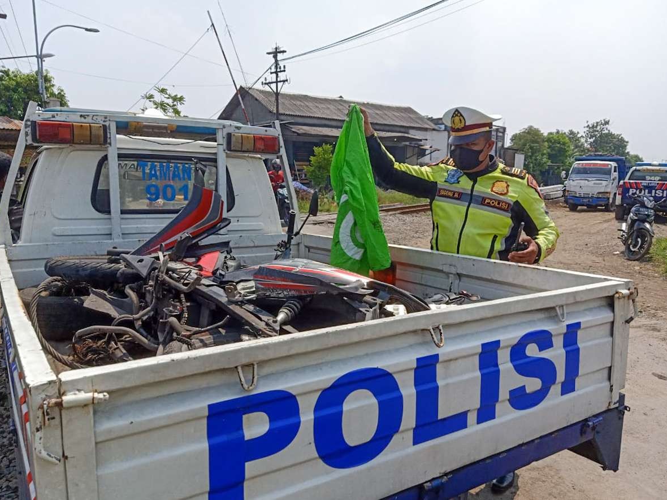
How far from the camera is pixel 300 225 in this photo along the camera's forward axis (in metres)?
4.28

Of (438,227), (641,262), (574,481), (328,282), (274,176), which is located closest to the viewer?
(328,282)

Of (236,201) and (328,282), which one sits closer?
(328,282)

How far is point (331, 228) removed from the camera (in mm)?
14266

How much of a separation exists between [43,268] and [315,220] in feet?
40.2

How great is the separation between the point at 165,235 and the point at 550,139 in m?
51.3

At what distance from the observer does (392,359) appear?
6.07ft

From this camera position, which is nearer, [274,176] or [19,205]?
[19,205]

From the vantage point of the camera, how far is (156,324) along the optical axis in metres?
2.53

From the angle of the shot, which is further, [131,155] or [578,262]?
[578,262]

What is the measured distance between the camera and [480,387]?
6.77ft

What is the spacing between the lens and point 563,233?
15.5 m

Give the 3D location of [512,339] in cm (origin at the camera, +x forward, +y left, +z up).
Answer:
(216, -70, -35)

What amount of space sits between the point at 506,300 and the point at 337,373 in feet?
2.70

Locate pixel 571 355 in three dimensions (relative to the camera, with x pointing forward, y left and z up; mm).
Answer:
(2357, -1014, -448)

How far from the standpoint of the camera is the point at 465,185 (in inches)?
144

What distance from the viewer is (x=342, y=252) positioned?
134 inches

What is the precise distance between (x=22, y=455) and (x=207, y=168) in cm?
268

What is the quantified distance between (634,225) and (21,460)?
11241 mm

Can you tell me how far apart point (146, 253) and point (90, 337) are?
737 mm

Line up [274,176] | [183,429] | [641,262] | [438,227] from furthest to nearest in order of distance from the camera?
[274,176] → [641,262] → [438,227] → [183,429]

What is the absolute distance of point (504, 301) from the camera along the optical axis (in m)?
2.14

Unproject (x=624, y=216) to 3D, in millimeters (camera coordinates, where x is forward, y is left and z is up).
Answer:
(17990, -9459, 1104)
